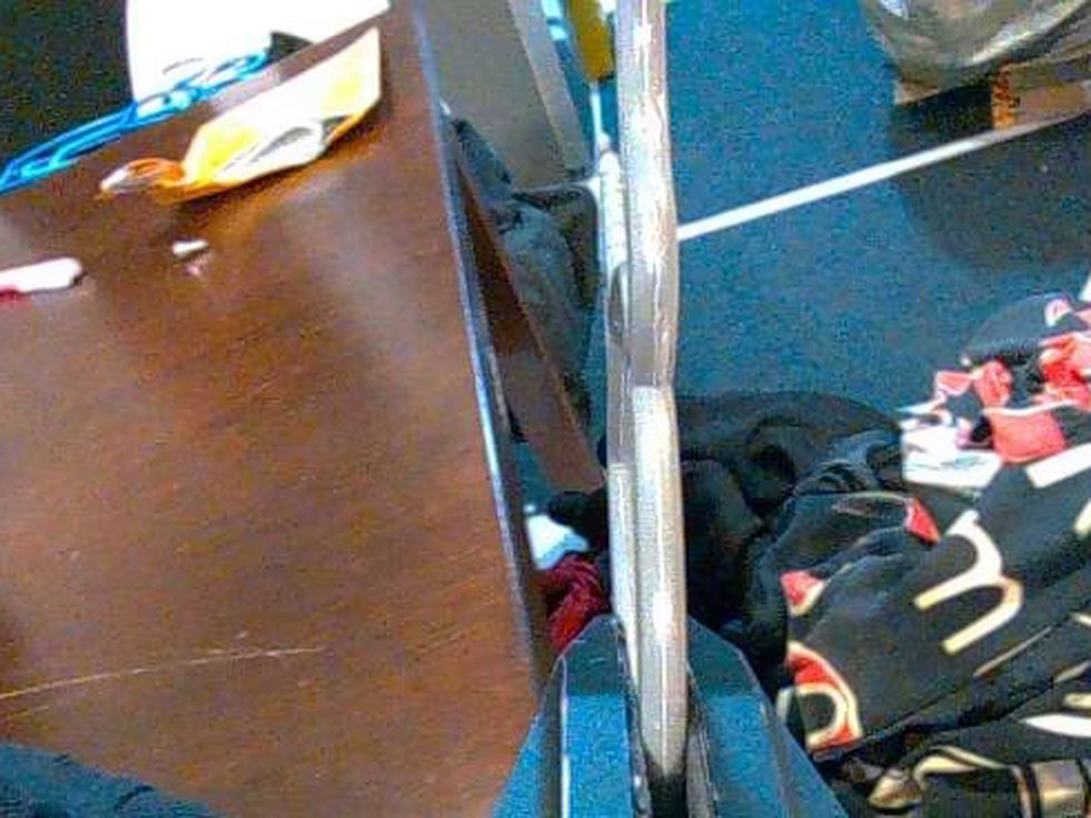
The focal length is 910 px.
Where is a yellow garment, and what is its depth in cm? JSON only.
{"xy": [289, 123], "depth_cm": 48.8}
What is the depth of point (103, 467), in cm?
31.4
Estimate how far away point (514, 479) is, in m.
0.251
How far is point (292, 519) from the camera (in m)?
0.255
